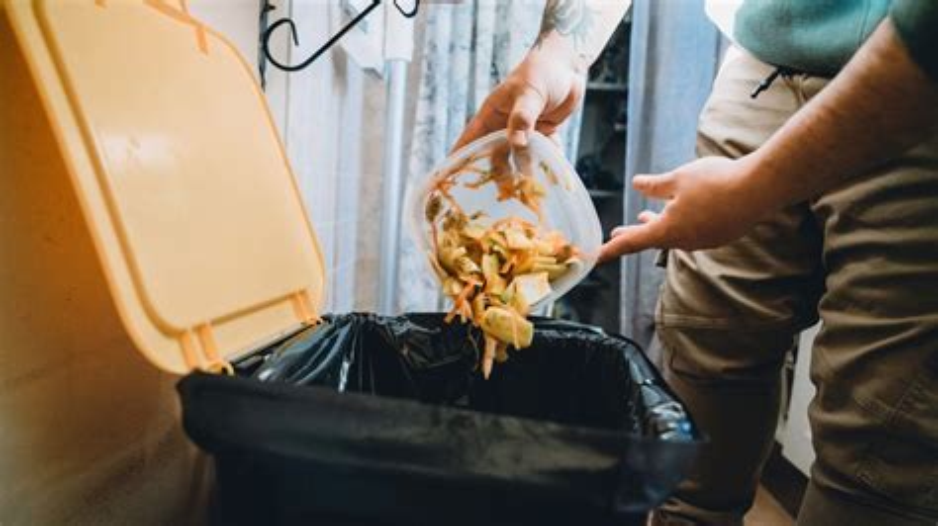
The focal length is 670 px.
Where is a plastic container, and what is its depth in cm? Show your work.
Pixel: (485, 198)
Edge pixels: (412, 178), (600, 226)
Size in the image = sqrt((600 - 412)^2 + (226 - 178)^2) = 194 px
Actual size ≈ 18.0 cm
Depth = focal length * actual size / size in the image = 670 * 18.0 / 194 = 62.2 cm
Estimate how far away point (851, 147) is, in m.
0.427
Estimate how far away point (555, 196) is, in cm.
63.5
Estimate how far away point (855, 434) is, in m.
0.510
